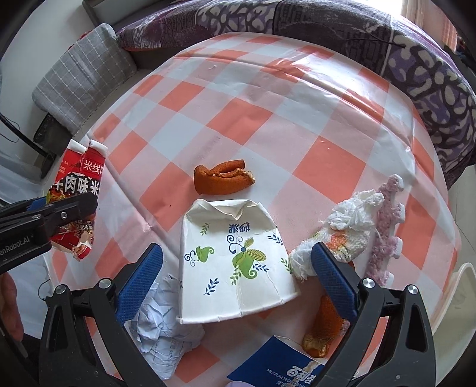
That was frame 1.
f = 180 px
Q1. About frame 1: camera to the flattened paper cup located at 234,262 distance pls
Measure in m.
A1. 0.113 metres

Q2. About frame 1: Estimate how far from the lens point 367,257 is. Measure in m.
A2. 0.117 metres

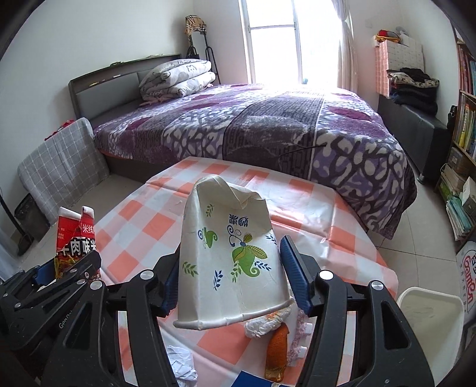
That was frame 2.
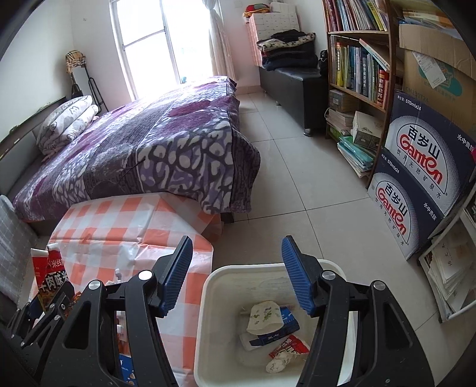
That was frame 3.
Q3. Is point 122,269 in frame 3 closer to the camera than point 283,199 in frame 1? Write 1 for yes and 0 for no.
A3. 0

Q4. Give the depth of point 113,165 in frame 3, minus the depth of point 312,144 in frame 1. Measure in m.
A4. 0.305 metres

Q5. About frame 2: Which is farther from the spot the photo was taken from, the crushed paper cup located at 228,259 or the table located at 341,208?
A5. the table

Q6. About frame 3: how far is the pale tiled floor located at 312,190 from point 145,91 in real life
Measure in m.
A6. 2.577 metres

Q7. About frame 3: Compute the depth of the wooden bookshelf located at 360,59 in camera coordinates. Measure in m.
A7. 0.511 metres

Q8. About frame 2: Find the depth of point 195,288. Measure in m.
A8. 0.078 metres

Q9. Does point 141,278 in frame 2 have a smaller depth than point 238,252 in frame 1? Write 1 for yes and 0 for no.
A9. 1

